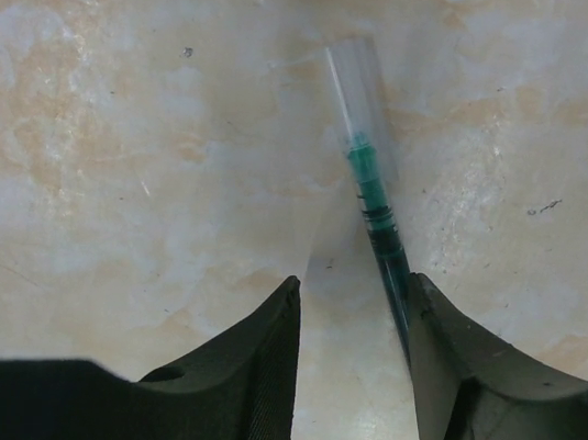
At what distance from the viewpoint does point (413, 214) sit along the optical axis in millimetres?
151

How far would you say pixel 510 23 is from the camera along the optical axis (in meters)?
0.130

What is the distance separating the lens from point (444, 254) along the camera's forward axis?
155 mm

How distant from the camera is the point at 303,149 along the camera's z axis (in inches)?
5.76

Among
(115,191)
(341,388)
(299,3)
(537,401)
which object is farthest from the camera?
(341,388)

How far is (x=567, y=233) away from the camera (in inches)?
5.91

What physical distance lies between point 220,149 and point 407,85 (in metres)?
0.059

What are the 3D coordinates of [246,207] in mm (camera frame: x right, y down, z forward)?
(-14, -4, 153)

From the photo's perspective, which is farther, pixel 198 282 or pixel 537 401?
pixel 198 282

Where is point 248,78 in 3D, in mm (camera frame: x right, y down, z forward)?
(-13, -41, 140)

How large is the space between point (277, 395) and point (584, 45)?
0.425 ft

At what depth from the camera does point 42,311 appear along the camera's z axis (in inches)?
6.67

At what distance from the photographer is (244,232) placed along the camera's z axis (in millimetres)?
156

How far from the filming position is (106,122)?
0.147 m

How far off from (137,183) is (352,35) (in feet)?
0.257

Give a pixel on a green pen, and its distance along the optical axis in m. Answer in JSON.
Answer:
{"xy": [374, 206], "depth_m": 0.149}

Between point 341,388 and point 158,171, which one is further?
point 341,388

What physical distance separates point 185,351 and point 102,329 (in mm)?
28

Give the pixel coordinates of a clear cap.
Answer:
[354, 75]
